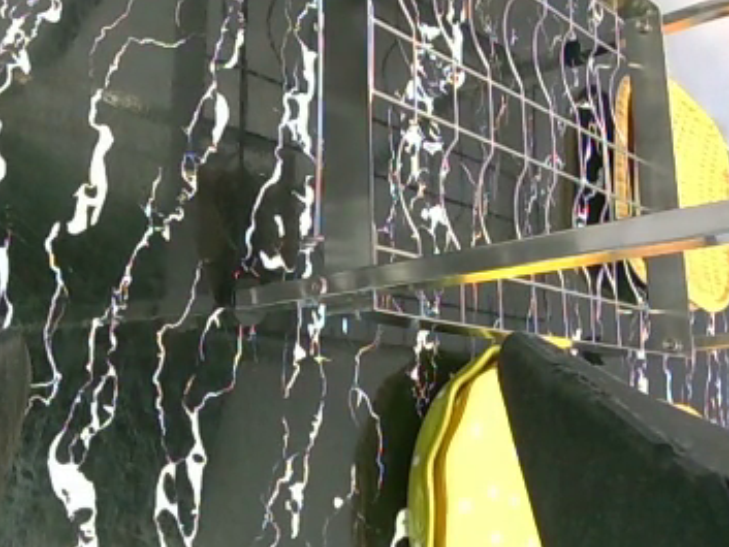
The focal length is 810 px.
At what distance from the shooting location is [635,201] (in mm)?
674

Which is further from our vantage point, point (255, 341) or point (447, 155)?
point (447, 155)

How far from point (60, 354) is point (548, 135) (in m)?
0.461

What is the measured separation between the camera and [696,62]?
0.861 metres

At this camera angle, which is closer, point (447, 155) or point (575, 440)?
point (575, 440)

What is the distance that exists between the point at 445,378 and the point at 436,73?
20.6cm

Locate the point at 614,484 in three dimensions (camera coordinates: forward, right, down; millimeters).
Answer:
(105, 31, 26)

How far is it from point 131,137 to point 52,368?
111mm

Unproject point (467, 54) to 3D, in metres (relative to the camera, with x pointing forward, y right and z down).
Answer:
(0.585, 0.073, -0.158)

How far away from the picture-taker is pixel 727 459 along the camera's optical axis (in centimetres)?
9.0

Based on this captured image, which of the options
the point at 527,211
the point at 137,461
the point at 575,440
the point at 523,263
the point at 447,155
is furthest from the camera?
the point at 527,211

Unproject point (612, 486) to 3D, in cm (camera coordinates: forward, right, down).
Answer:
(10.6, 3.1, 2.7)

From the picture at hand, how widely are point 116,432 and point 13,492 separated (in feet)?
0.163

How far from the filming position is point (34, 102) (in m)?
0.322

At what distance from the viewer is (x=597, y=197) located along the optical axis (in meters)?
0.715

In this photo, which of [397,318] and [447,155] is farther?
[447,155]

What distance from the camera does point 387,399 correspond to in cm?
47.3

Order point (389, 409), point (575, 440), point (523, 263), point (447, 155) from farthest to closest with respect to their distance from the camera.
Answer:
1. point (447, 155)
2. point (389, 409)
3. point (523, 263)
4. point (575, 440)

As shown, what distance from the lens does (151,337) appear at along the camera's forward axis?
0.355 metres

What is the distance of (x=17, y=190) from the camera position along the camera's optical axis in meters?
0.312

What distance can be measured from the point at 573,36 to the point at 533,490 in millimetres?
650

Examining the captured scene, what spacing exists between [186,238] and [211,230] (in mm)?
16

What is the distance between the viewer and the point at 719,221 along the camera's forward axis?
244 mm
